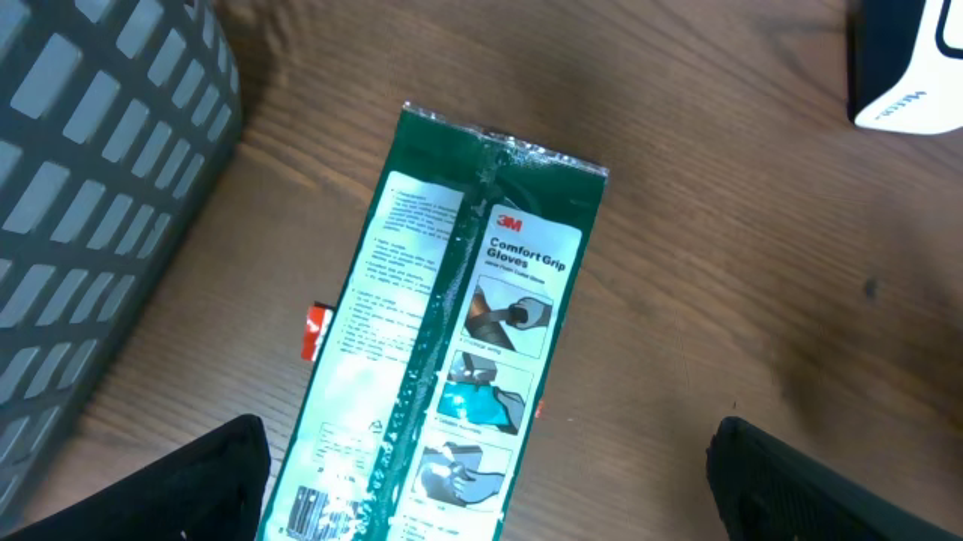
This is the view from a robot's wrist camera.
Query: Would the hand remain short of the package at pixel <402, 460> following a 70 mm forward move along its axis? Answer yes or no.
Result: yes
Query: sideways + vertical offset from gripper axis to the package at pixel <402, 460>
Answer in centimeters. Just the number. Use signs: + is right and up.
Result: [-4.8, -15.2]
